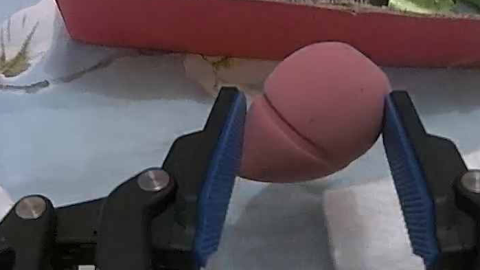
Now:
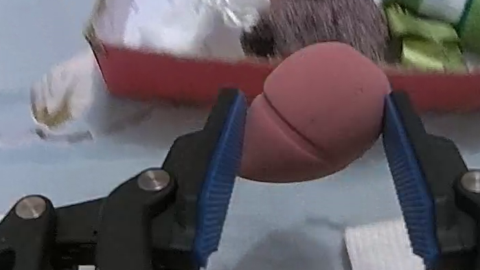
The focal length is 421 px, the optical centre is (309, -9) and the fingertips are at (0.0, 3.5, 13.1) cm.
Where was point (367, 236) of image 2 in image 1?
[347, 199]
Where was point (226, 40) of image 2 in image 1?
out of view
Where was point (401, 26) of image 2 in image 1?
out of view
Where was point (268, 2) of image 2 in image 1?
out of view
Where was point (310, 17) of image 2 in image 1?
out of view
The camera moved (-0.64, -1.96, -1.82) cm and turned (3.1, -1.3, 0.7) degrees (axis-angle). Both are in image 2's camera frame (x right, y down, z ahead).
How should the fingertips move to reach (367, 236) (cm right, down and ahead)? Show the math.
Match in image 1: (347, 199)
Lens distortion: too large to triangulate
Depth: about 16.9 cm
Right of the camera: about 2.7 cm
Down from the camera: about 11.2 cm
Offset = (right, down, depth) - fingertips = (2.7, 11.2, 16.9) - (0.0, 3.5, 13.1) = (2.7, 7.7, 3.8) cm
Would the fingertips close on that exact spot? no
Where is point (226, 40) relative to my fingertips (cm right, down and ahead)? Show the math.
Match in image 1: out of view, so can't triangulate
Depth: about 21.5 cm
Right of the camera = (x - centre x) * depth / focal length = (226 - 309) * 21.5 / 421 = -4.2 cm
Down from the camera = (y - centre y) * depth / focal length = (40 - (-9)) * 21.5 / 421 = 2.5 cm
Offset = (right, down, depth) - fingertips = (-4.2, 2.5, 21.5) - (0.0, 3.5, 13.1) = (-4.2, -1.0, 8.4) cm
Would the fingertips close on that exact spot? no
